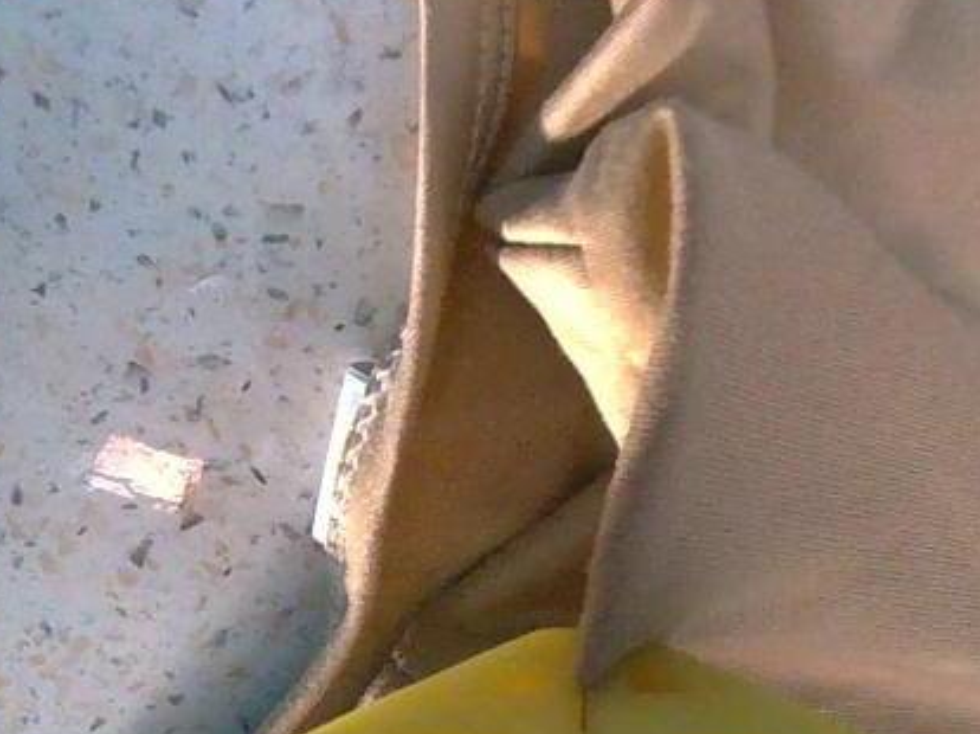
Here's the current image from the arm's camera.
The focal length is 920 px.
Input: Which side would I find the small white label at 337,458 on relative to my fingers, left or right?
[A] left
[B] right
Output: [A]
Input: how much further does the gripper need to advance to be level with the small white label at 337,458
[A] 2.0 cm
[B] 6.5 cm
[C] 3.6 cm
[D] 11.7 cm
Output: [C]
